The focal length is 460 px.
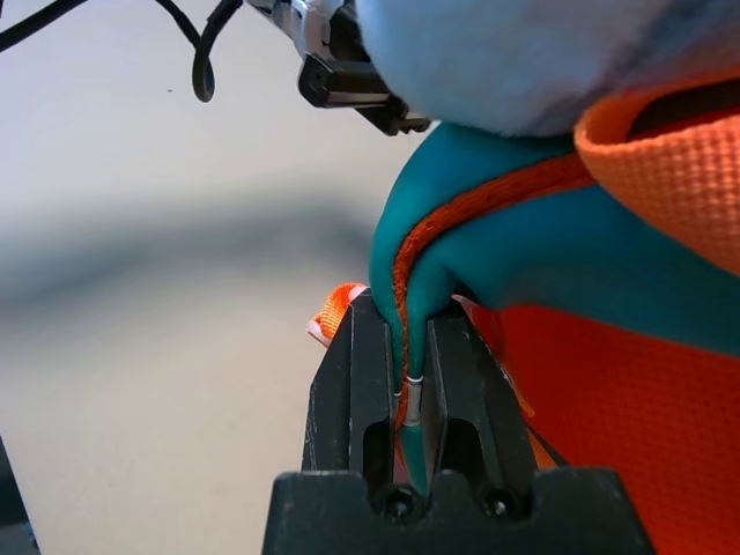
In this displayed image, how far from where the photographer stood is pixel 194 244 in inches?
13.25

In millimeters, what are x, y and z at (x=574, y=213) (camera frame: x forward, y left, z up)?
(81, -38, 11)

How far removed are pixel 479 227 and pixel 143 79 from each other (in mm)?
516

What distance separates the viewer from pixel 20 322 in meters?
0.27

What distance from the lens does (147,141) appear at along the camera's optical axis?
1.360 ft

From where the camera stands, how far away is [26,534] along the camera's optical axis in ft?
0.63

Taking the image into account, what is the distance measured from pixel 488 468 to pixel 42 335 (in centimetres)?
28.0

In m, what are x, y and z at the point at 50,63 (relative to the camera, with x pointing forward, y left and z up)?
(0.472, 0.327, 0.224)

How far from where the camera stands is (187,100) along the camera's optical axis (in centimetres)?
47.8

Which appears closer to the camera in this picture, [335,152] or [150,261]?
[150,261]

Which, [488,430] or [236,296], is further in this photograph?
[236,296]

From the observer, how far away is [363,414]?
0.275 ft

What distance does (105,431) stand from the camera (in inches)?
9.14

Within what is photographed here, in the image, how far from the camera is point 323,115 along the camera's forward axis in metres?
0.51

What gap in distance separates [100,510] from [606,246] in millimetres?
235

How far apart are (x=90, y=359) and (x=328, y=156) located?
0.28m

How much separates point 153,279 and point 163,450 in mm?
122

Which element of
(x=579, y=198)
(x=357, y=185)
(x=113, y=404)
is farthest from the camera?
(x=357, y=185)

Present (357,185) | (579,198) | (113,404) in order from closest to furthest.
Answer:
(579,198) < (113,404) < (357,185)

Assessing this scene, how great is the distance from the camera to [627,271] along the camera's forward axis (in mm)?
81

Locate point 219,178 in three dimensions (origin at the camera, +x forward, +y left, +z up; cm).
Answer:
(39.6, 12.5, 8.6)

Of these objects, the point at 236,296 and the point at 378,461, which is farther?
the point at 236,296

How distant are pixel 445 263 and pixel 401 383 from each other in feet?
0.10
